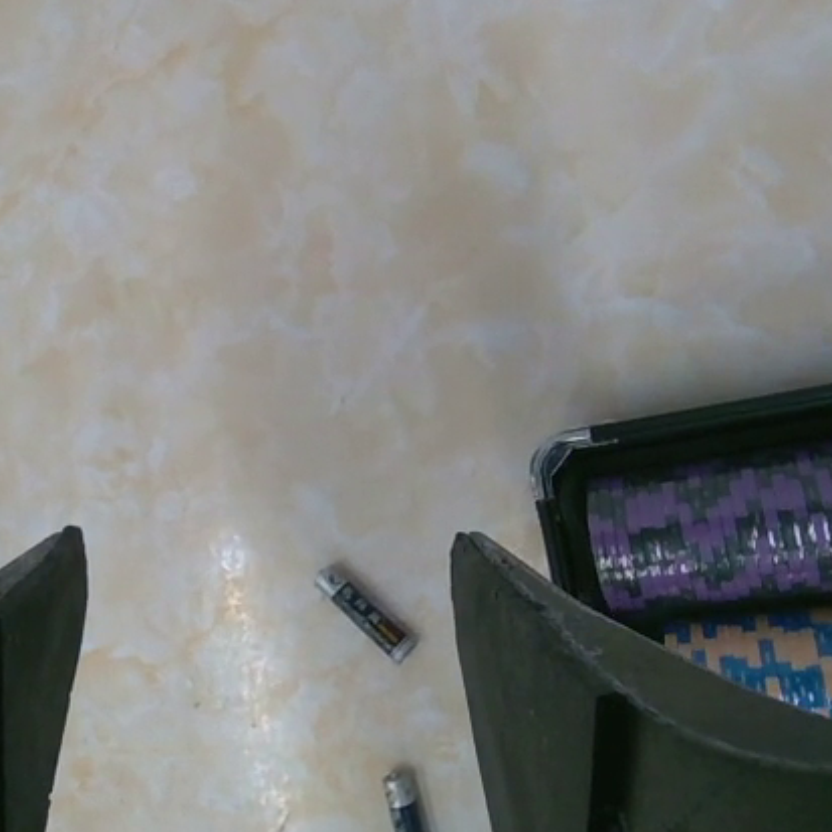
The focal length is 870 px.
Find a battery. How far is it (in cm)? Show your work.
Pixel: (363, 613)
Endpoints: (320, 571), (407, 652)
Apparent size = sqrt((407 - 320)**2 + (652 - 571)**2) = 119 px
Actual size ~ 4.2 cm
Depth = focal length * actual size / apparent size = 870 * 4.2 / 119 = 30.7 cm
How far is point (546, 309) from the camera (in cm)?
29.0
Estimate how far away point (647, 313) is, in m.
0.276
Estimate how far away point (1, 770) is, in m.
0.102
